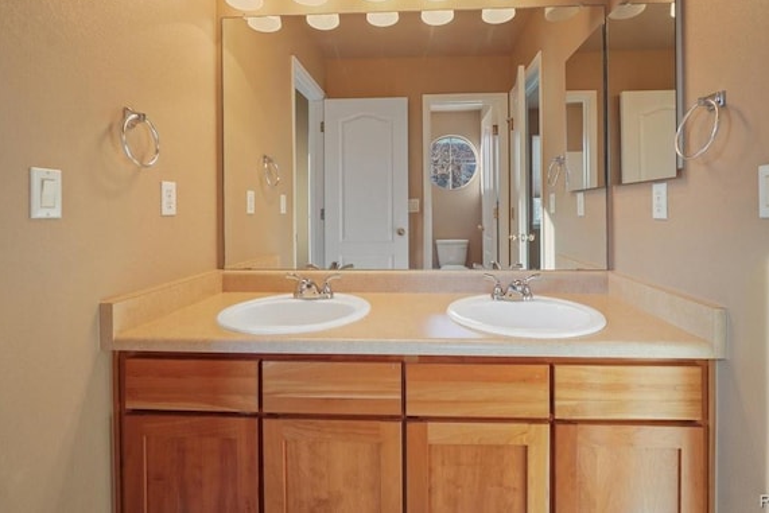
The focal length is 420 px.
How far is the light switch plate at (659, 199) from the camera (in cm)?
131.0
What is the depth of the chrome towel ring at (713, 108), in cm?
106.5
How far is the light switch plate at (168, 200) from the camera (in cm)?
141.8
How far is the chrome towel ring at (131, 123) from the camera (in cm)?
122.9
